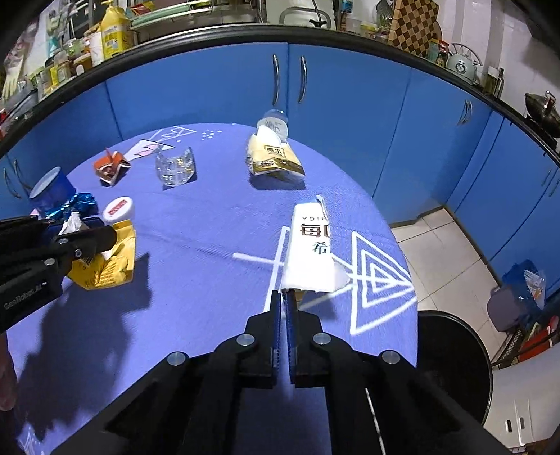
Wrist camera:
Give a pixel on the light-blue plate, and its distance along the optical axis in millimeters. No light-blue plate in view, so I can't say.
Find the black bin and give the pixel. (451, 355)
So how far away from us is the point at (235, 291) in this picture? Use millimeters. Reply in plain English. The point at (235, 291) appears at a camera distance of 152 mm.
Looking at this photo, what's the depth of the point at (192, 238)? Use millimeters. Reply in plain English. The point at (192, 238) sits 183 mm from the camera.
